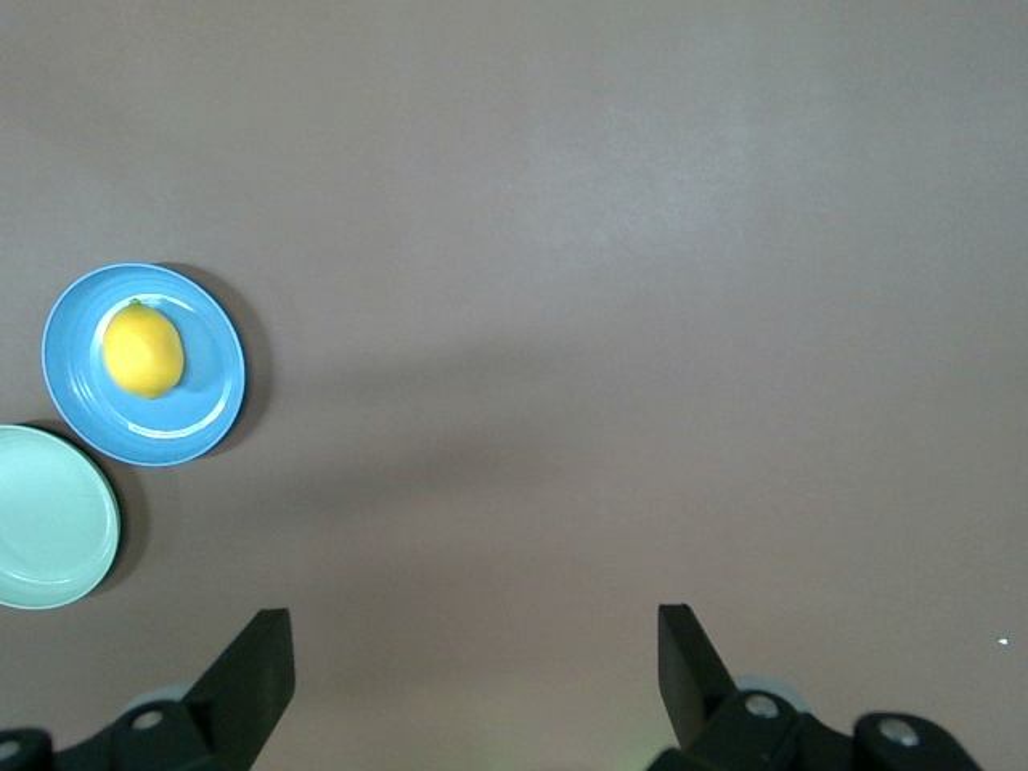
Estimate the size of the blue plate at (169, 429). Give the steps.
Real span: about 19.6 cm
Edges: (143, 264), (143, 465)
Apparent span = 465 - 264 = 201 px
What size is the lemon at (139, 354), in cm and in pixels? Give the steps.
Real span: about 6.9 cm
Edges: (114, 380), (170, 323)
Apparent span = sqrt((170 - 114)^2 + (380 - 323)^2) = 80 px
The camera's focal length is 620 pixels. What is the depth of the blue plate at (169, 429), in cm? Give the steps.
Depth = focal length * real span / apparent span = 620 * 19.6 / 201 = 60.5 cm
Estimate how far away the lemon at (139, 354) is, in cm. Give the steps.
Depth = focal length * real span / apparent span = 620 * 6.9 / 80 = 53.5 cm
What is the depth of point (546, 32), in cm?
54.2
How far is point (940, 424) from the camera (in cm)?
59.2
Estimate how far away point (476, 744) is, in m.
0.680
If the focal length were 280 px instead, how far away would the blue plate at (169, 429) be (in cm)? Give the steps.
Depth = focal length * real span / apparent span = 280 * 19.6 / 201 = 27.3 cm
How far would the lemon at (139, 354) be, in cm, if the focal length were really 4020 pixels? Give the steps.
Depth = focal length * real span / apparent span = 4020 * 6.9 / 80 = 346.7 cm
